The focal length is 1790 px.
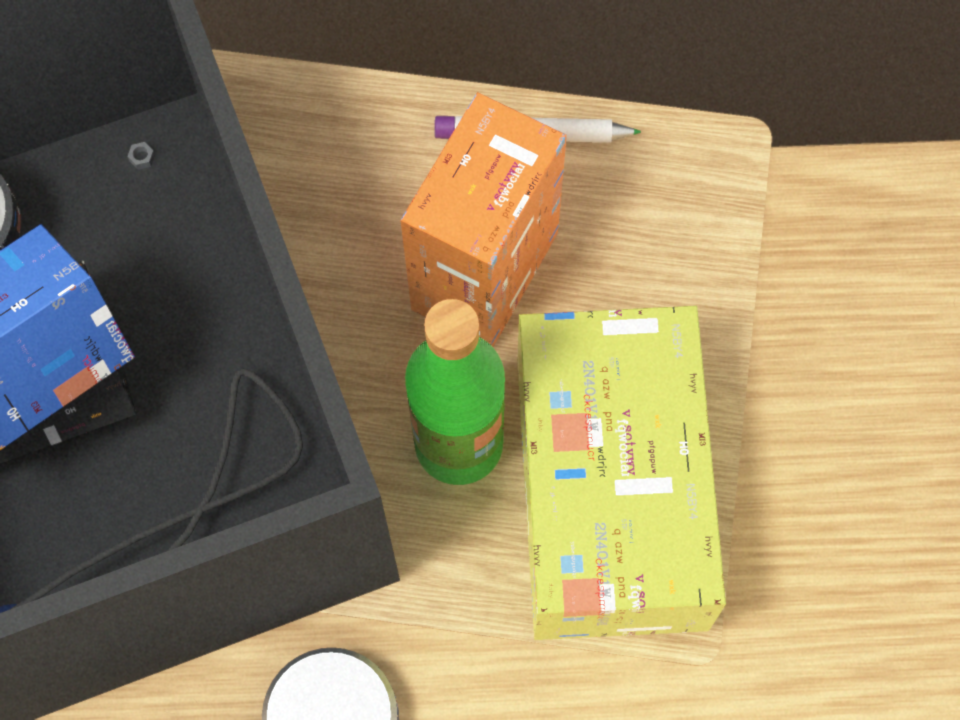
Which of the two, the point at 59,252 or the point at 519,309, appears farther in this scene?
the point at 519,309

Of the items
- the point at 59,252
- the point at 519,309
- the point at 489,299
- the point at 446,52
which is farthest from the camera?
the point at 446,52

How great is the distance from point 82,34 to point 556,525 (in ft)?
1.458

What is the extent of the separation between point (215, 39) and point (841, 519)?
891mm

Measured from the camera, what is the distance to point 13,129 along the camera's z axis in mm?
1242

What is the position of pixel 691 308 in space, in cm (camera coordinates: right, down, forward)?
(13.5, -3.3, 113.9)

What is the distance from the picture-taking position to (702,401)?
111.9 cm

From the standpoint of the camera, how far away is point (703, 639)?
1162mm

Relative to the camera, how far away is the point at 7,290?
3.459 feet

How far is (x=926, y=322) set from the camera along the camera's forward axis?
123.5cm

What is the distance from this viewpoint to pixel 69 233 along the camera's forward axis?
4.116 ft

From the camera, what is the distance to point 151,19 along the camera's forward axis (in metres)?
1.180

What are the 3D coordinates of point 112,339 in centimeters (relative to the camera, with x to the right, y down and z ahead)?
(-22.3, -1.2, 108.5)

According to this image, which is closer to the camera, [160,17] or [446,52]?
[160,17]

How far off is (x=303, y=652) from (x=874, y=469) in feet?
1.310

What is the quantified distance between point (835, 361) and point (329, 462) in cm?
35.2

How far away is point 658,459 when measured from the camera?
1107 millimetres
